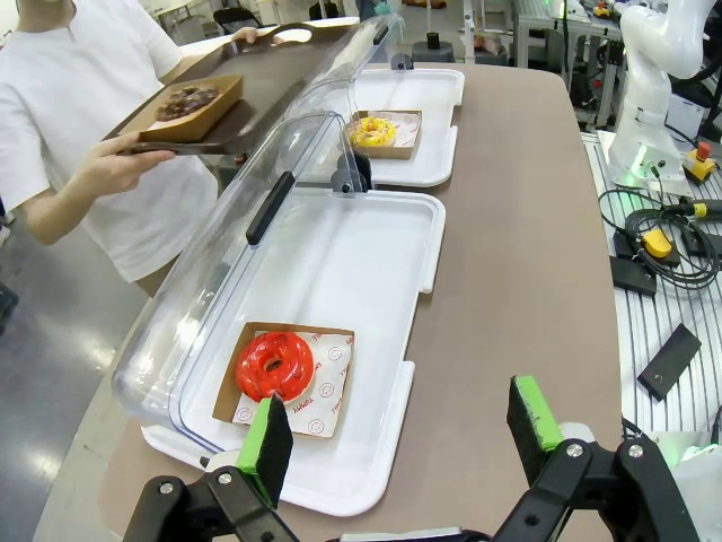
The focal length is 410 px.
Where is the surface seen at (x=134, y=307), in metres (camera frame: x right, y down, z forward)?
(-1.098, 0.150, 1.779)

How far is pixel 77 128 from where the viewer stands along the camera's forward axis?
522 mm

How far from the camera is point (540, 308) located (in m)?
0.487

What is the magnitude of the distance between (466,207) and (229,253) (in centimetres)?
39.8

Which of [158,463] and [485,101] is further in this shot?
[485,101]

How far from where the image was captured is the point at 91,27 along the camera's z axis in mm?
487

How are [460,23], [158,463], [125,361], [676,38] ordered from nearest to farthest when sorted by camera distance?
[125,361]
[158,463]
[676,38]
[460,23]

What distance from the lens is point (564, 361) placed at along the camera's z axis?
43.6cm

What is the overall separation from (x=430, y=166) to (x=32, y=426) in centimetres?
202.2

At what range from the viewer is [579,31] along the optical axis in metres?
1.666

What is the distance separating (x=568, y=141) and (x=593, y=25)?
5.308 feet

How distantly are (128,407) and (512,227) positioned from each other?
0.543 metres

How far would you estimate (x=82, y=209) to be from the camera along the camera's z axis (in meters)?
0.467

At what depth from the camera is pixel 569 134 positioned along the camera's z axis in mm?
716

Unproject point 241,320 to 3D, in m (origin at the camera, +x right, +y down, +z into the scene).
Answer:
(-0.159, 0.058, 0.532)

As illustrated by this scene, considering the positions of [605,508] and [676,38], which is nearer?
[605,508]

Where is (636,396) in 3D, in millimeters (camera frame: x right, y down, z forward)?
(434, 188, 520)

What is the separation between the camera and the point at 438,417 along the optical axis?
42.1cm

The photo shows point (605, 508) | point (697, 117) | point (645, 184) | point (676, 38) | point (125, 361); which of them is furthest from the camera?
point (697, 117)

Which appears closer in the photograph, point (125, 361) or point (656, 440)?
point (125, 361)

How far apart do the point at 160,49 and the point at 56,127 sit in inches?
11.30

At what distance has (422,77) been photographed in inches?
35.44

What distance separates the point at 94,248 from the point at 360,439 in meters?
2.367
